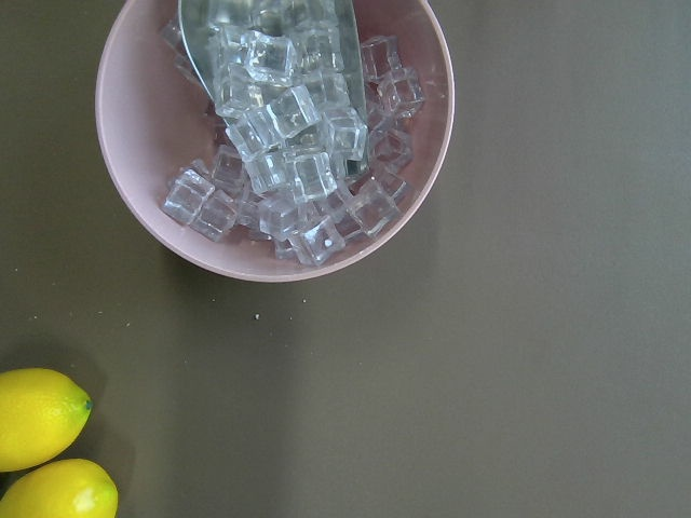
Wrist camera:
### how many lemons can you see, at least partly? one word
Two

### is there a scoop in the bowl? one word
Yes

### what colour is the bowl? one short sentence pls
The bowl is pink.

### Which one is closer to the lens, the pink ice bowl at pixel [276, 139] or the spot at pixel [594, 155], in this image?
The pink ice bowl at pixel [276, 139] is the nearer one.

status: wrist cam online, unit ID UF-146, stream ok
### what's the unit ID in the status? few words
Unit ID UF-146

